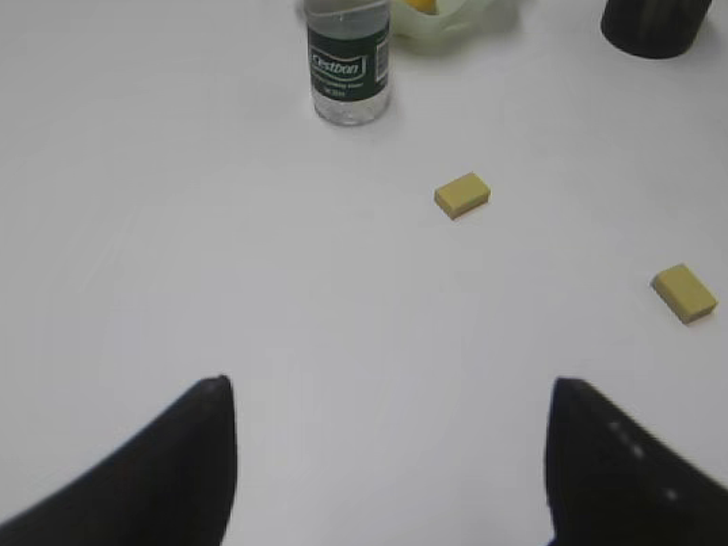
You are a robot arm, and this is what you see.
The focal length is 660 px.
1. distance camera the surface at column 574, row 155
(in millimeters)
Around 479 millimeters
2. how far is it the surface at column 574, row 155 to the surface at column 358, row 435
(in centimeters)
Around 26.2 centimeters
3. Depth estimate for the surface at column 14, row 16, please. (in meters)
Around 0.574 meters
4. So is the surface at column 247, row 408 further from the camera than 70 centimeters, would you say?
No
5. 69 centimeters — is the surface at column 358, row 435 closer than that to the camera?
Yes
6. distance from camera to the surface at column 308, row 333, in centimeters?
Around 39.1 centimeters
